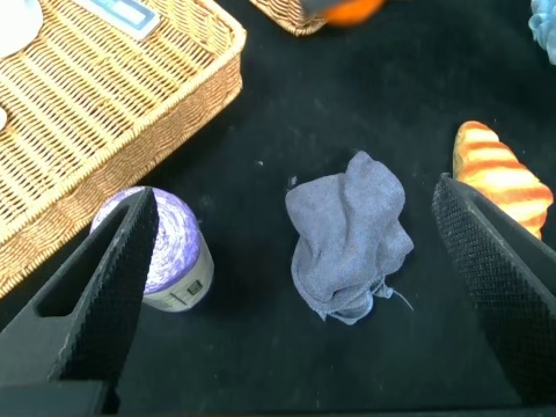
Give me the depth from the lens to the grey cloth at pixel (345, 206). approximately 29 centimeters
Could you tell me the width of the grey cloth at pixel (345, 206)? approximately 10 centimeters
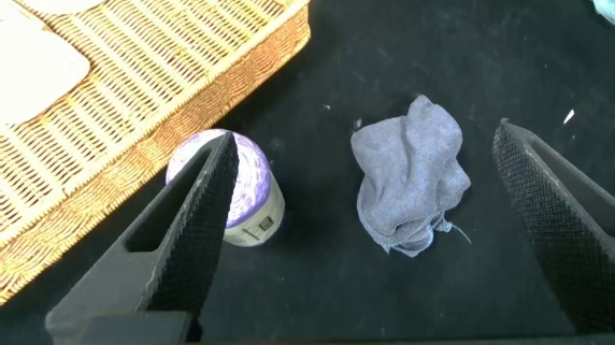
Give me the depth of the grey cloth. approximately 27 centimeters
